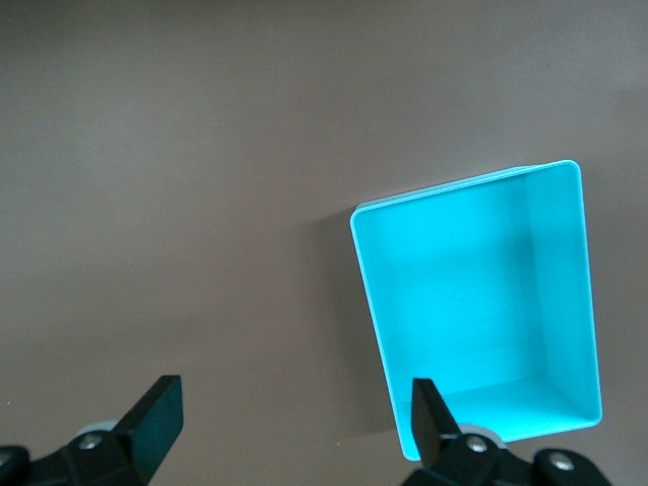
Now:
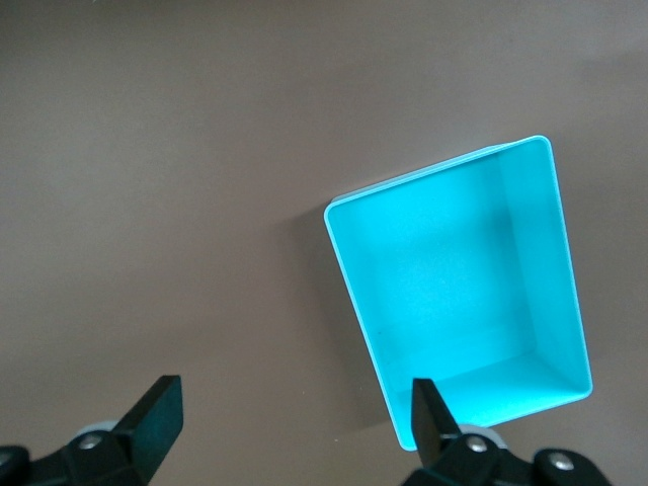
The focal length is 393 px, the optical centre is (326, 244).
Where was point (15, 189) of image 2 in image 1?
[58, 171]
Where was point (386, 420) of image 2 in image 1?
[391, 428]
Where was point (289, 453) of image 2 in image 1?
[292, 451]
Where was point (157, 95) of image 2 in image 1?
[200, 92]
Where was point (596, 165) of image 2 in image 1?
[624, 194]
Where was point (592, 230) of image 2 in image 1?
[615, 259]
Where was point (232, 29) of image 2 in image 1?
[277, 35]
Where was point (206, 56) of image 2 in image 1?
[250, 58]
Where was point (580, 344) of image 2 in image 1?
[594, 371]
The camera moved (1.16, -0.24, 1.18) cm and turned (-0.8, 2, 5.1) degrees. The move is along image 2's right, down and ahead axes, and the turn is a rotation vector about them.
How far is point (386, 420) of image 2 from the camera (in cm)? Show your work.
In image 1: (391, 428)
Lens distortion: small
Without the rotation = (391, 428) rotated by (0.8, -2, -5.1) degrees = (392, 415)
Shift in x = 392 − 386 = 6 px, too small to triangulate
Estimated depth ≈ 58.1 cm
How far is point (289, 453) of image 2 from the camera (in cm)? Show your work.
In image 1: (292, 451)
Lens distortion: small
Without the rotation = (292, 451) rotated by (0.8, -2, -5.1) degrees = (297, 447)
Shift in x = 297 − 289 = 8 px, too small to triangulate
Estimated depth ≈ 58.8 cm
